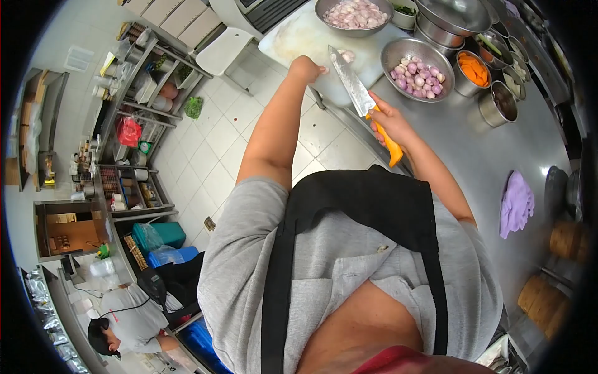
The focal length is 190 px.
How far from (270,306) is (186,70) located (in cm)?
215.2

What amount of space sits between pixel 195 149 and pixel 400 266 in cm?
191.6

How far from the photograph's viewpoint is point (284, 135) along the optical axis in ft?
1.10

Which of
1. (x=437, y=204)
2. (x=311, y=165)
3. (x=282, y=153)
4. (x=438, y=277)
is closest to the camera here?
(x=438, y=277)

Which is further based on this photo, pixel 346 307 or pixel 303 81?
pixel 303 81

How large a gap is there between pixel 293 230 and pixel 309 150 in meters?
1.19

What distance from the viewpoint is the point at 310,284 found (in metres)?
0.14

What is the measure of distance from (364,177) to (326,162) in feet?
3.50

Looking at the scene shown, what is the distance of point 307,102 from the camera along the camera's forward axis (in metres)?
1.29

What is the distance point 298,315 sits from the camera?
0.12m

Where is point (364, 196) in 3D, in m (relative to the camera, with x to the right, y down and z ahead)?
(0.076, 0.017, 0.220)

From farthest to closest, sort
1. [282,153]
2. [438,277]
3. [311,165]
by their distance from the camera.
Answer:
[311,165], [282,153], [438,277]

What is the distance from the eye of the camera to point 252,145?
33.5cm

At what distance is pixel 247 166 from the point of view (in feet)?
1.07

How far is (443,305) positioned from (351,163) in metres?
1.19

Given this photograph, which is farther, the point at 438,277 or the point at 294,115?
the point at 294,115

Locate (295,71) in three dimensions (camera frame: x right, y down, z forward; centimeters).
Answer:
(-1.0, -23.9, 36.9)

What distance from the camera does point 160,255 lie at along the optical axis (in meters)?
1.13

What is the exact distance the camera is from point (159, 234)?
3.938ft

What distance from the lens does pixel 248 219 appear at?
20.7 cm

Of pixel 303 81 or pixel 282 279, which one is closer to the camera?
pixel 282 279

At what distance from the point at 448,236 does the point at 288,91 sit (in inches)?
13.89

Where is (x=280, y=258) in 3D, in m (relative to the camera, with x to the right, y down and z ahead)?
(-0.019, 0.071, 0.170)
